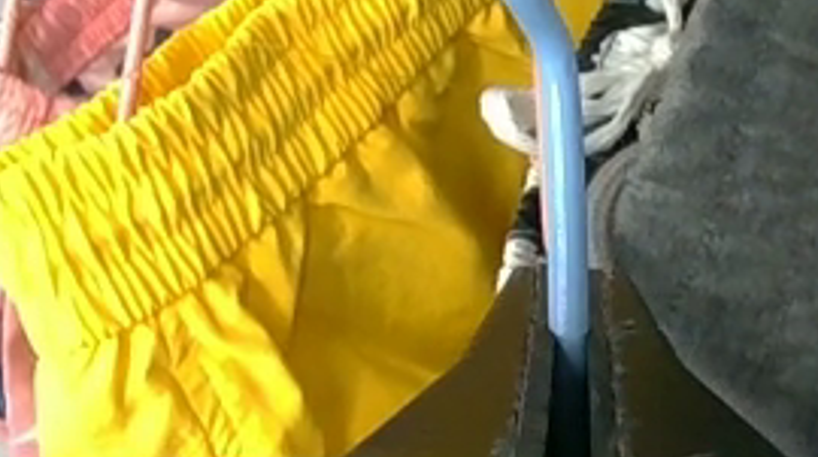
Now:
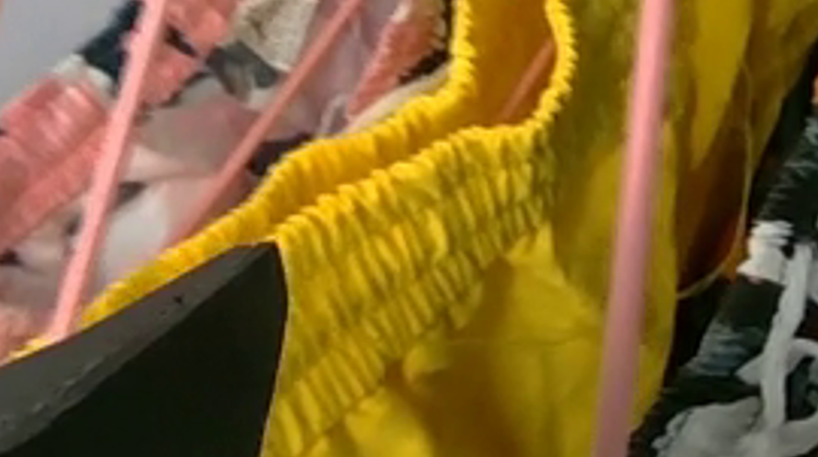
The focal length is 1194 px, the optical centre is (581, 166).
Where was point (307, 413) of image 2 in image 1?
[326, 137]
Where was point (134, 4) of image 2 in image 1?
out of view
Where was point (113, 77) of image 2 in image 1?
out of view
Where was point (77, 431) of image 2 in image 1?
on the gripper
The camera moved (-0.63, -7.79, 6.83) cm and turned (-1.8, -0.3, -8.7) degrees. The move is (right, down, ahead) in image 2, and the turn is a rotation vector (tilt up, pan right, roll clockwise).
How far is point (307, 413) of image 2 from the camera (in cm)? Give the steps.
In image 1: (326, 137)
Lens distortion: small
Corrected for the turn = (326, 137) rotated by (1.8, 0.3, 8.7) degrees = (342, 62)
Disparity in y = 62 - 413 = -351 px
Pixels from centre = 62 - 166 = -104 px
Depth = (focal length · move down - pixels from centre · move ahead) / disparity = (1194 · (-7.79) - (-104) · 6.83) / (-351) = (-9301.26 - (-710.32)) / (-351) = -8590.94 / (-351) = 24.5 cm
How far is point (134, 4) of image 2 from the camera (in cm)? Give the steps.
In image 1: out of view, so can't triangulate
Estimated depth ≈ 29.8 cm
